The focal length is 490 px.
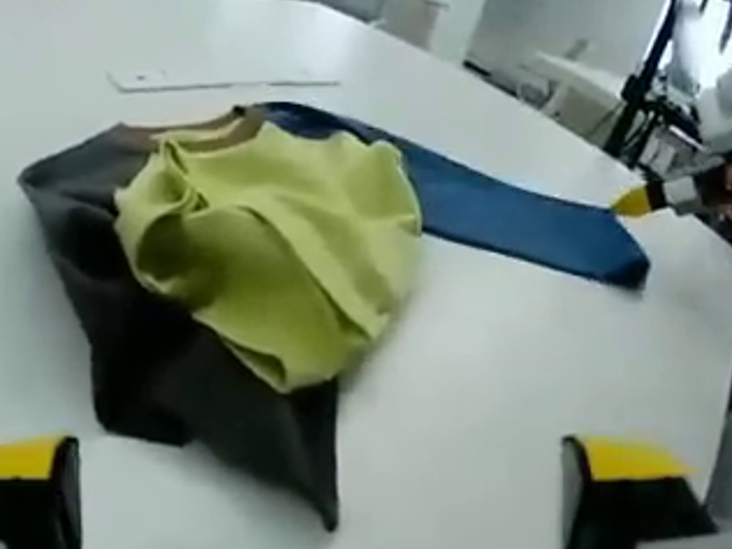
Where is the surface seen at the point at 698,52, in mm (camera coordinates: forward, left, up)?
(864, -802, 493)

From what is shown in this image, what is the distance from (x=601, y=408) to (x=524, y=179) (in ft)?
1.07

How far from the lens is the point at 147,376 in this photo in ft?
0.60

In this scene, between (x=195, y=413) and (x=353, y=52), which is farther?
(x=353, y=52)

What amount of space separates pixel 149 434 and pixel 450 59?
4905 millimetres

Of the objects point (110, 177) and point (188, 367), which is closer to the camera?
point (188, 367)

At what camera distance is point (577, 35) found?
14.182 ft

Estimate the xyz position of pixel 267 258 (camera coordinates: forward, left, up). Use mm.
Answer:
(217, 44, 7)

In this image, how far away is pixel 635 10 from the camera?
3826 mm

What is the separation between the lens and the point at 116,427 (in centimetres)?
17.3

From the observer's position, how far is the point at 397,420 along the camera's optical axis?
227mm

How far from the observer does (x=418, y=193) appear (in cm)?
41.3

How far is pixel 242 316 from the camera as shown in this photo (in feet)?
0.71

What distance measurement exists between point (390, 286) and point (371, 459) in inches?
3.50

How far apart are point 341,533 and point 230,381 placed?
3.12 inches

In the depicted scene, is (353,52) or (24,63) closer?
(24,63)

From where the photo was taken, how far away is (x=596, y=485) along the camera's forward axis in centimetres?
9.0

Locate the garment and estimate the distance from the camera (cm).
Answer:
(249, 274), 21.7 cm
